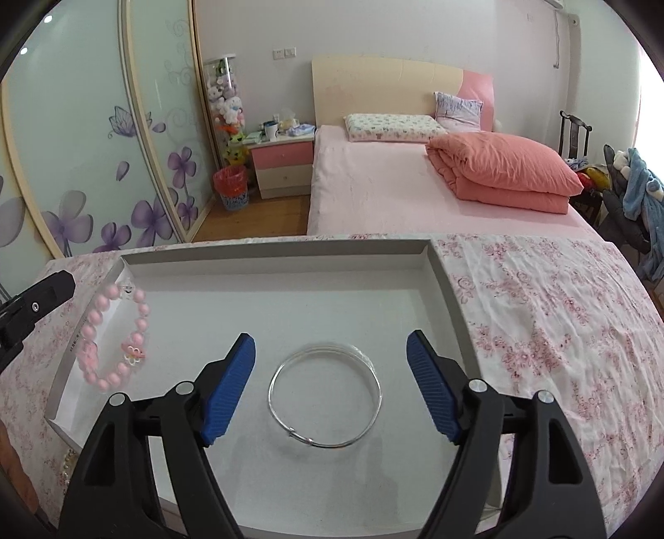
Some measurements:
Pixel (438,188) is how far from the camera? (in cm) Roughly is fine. 100 centimetres
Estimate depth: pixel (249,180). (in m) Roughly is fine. 1.89 metres
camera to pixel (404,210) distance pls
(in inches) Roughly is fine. 35 inches
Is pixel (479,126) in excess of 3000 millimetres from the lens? nope
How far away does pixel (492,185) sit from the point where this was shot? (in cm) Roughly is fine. 83 centimetres
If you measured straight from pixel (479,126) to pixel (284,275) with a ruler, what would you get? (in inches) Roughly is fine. 85 inches
